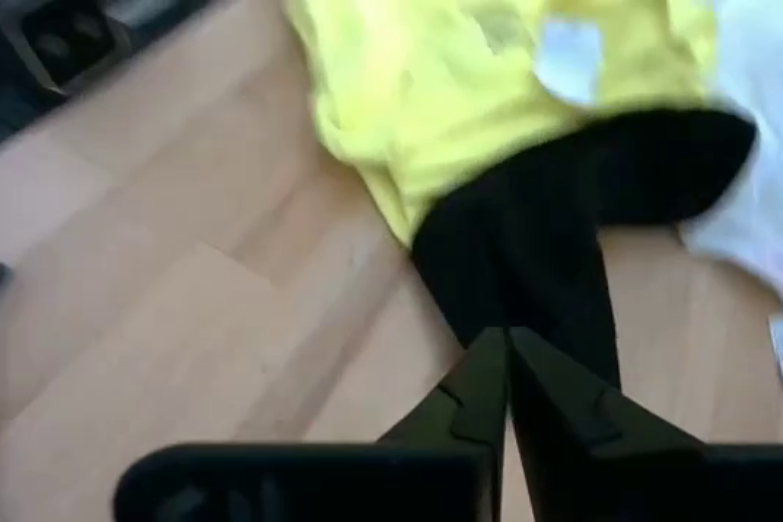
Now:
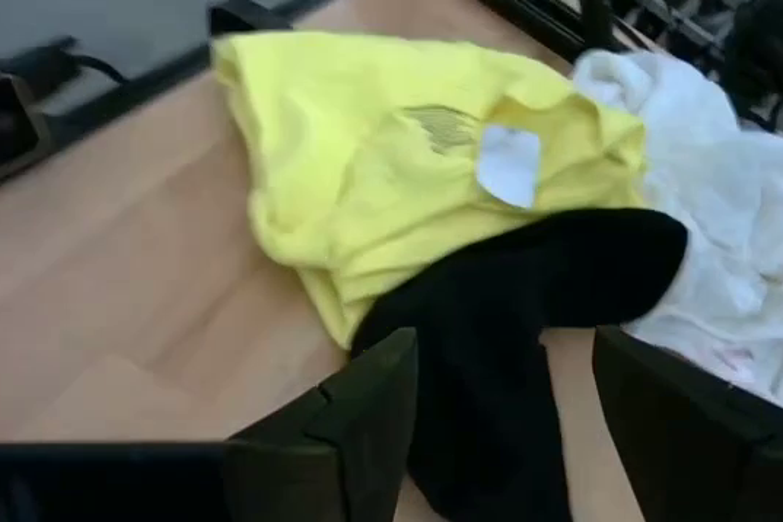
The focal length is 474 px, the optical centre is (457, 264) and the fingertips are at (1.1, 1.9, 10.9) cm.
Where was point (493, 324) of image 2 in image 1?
[553, 218]
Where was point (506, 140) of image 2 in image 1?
[565, 33]
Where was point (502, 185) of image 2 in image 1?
[561, 82]
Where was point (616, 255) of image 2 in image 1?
[679, 155]
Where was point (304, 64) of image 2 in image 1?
out of view
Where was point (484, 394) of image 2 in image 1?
[542, 282]
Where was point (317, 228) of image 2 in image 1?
[376, 126]
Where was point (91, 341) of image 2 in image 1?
[179, 234]
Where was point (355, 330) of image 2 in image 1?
[416, 228]
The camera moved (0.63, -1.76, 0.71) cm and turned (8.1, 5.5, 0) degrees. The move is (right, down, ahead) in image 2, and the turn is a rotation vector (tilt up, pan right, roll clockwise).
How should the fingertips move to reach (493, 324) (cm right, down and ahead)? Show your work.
Same point in image 1: (553, 218)
Lens distortion: small
Without the rotation = (553, 218) rotated by (-8.1, -5.5, 0) degrees = (506, 285)
Parallax in y = 285 - 324 = -39 px
Pixels from centre = 285 - 264 = 21 px
Depth = (focal length * move down - pixels from centre * move ahead) / parallax = (474 * (-1.76) - 21 * 0.71) / (-39) = (-834.24 - 14.91) / (-39) = -849.15 / (-39) = 21.8 cm
Right of the camera = (x - centre x) * depth / focal length = (493 - 457) * 21.8 / 474 = 1.7 cm
Down from the camera = (y - centre y) * depth / focal length = (324 - 264) * 21.8 / 474 = 2.8 cm
From the fingertips = (right, down, depth) - fingertips = (1.7, 2.8, 21.8) - (1.1, 1.9, 10.9) = (0.6, 0.9, 10.9) cm
Would closing now pinch that exact spot? no
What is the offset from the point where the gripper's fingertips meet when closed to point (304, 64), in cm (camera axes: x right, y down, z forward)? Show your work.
Same point in image 1: out of view, so can't triangulate
Depth ≈ 28.0 cm
Right of the camera = (x - centre x) * depth / focal length = (304 - 457) * 28.0 / 474 = -9.0 cm
Down from the camera = (y - centre y) * depth / focal length = (64 - 264) * 28.0 / 474 = -11.8 cm
From the fingertips = (right, down, depth) - fingertips = (-9.0, -11.8, 28.0) - (1.1, 1.9, 10.9) = (-10.1, -13.7, 17.1) cm
Would closing now pinch that exact spot? no
